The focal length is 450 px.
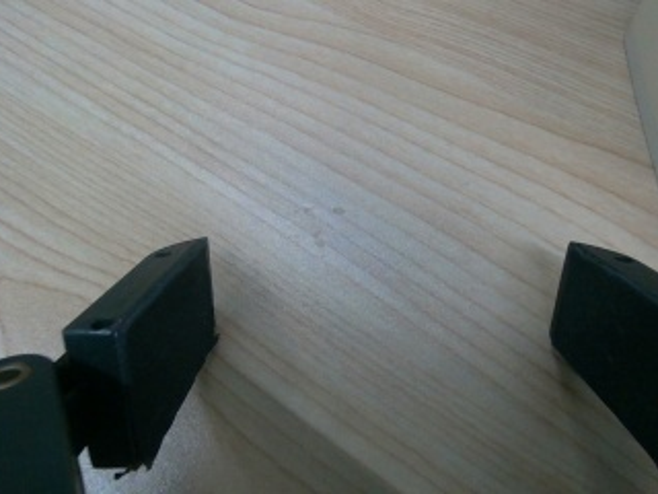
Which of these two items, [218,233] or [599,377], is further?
[218,233]

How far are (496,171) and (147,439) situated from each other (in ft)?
0.34

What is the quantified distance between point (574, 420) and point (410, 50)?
0.385ft

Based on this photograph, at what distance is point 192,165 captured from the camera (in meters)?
0.13

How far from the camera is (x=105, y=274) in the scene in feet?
0.36

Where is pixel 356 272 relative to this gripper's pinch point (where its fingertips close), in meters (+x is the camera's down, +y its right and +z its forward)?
(0.000, -0.004, -0.003)

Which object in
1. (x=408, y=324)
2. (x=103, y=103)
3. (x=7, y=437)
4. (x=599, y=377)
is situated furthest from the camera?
(x=103, y=103)

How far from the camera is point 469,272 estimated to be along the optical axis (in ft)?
0.36

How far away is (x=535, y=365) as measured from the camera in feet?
0.32

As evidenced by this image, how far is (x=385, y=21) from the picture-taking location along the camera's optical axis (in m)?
0.15

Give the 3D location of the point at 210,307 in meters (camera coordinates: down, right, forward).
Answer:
(0.013, -0.025, 0.095)

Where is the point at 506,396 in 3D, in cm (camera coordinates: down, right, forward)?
(3.2, 3.8, 9.5)

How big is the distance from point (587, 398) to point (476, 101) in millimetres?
87

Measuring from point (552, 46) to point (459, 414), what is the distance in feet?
0.41

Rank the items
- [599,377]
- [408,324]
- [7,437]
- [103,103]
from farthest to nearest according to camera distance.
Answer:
[103,103] > [408,324] > [599,377] > [7,437]

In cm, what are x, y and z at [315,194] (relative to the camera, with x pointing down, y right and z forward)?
(-1.4, -0.3, 12.0)

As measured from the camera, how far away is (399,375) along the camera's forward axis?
0.320 feet

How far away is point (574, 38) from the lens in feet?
0.48

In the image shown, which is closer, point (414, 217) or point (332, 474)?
point (332, 474)

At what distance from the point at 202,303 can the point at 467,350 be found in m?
0.06

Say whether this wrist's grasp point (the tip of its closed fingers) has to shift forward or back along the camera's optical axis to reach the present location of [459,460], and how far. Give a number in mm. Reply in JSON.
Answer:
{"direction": "back", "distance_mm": 23}

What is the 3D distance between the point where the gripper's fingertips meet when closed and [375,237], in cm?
0.9

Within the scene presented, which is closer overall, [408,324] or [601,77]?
[408,324]

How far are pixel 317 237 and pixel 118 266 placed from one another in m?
0.05

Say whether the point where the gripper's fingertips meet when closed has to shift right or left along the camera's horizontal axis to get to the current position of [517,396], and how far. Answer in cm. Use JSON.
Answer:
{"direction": "right", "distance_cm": 2.9}

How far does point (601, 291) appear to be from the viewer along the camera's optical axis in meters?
0.08

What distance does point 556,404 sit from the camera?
0.09 metres
